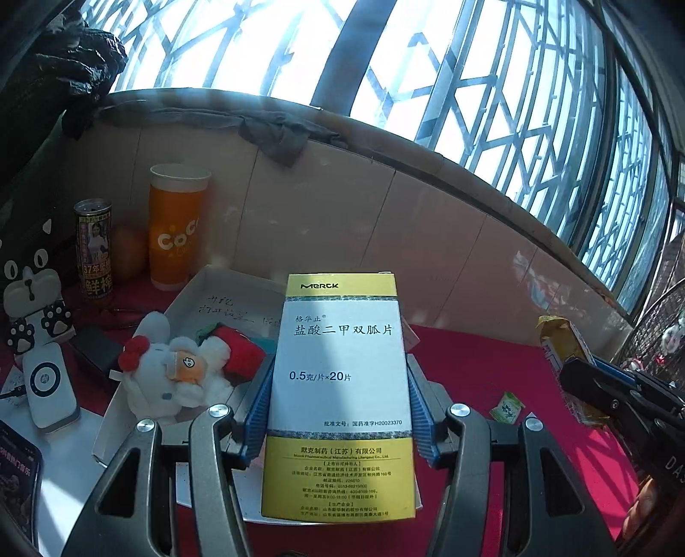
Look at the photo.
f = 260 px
How far off is the plush toy at 171,377 from whoever took this picture? In centimeters, please.
Around 16.5 cm
From the camera, how far is the white tray at 189,295? In centimeters, please.
Around 29.9 cm
How far does the camera sit from the spot at pixel 463,165? In centimeters, please.
Around 59.0 cm
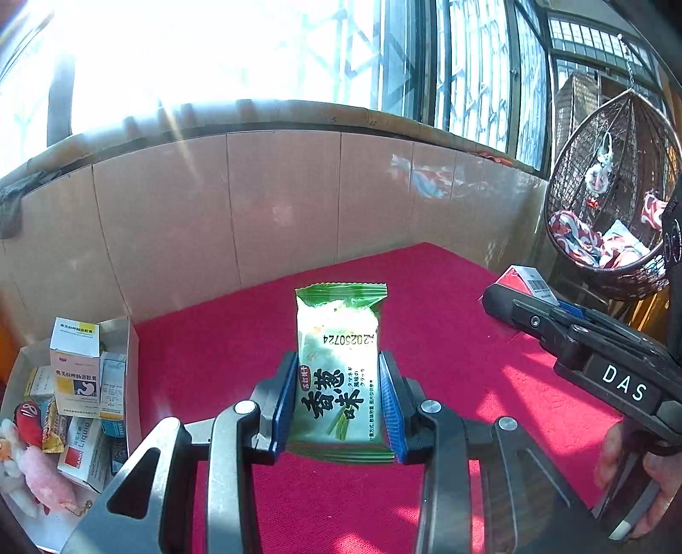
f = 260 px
How far off is the red cloth at 448,341 from whoever took this picture? In centimeters, please.
Around 33.1 cm
From the camera, how far is the green snack packet at 339,375? In centimeters, please.
Around 11.1 cm
How far does the camera sit from the spot at pixel 213,124? In centimeters, please.
Around 30.5 cm
